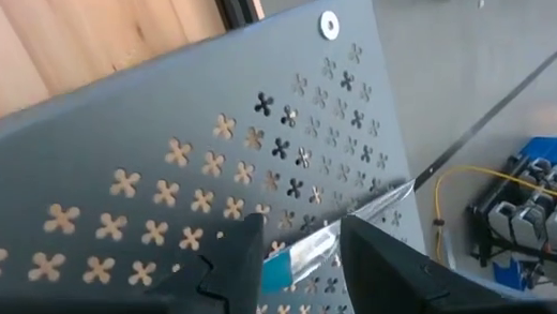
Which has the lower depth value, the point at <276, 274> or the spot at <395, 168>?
The point at <276, 274>
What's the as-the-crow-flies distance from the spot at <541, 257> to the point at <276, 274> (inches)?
Around 109.1 inches
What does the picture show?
A dark gripper is at a shiny silver strip with a teal end, over a grey panel with flower-shaped holes, with a wooden surface at upper left and a yellow cable and blue-and-grey equipment at right.
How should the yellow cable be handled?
Gently, without pulling or snagging it.
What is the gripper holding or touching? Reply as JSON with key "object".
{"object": "shiny silver strip with a teal end"}
